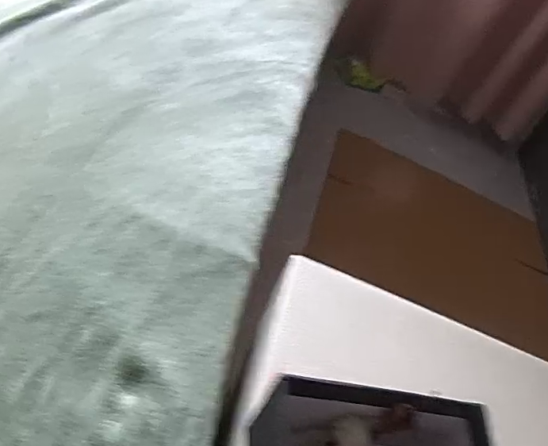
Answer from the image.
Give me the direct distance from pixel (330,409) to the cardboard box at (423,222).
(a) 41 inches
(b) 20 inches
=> a
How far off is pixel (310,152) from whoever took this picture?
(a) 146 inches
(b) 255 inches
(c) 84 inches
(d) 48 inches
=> d
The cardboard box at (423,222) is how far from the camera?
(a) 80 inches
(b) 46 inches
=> b
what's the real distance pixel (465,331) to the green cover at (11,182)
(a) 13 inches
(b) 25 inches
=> a
